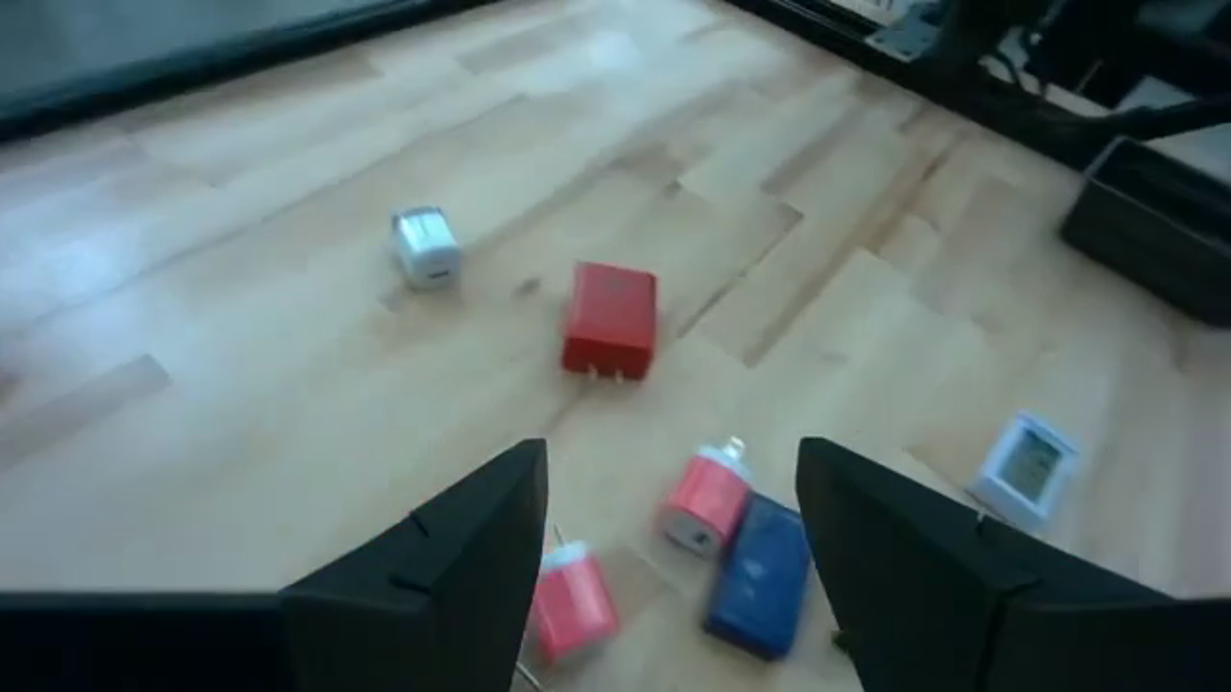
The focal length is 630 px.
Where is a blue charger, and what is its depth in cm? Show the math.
Position in the image: (762, 573)
Edge pixels: (743, 648), (786, 509)
Span in pixels = sqrt((786 - 743)**2 + (648 - 509)**2) = 145 px
True span ~ 5.9 cm
Distance from the camera = focal length * true span / span in pixels = 630 * 5.9 / 145 = 25.6 cm
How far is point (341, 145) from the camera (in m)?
0.40
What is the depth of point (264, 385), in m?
0.28
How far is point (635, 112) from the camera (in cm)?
49.8
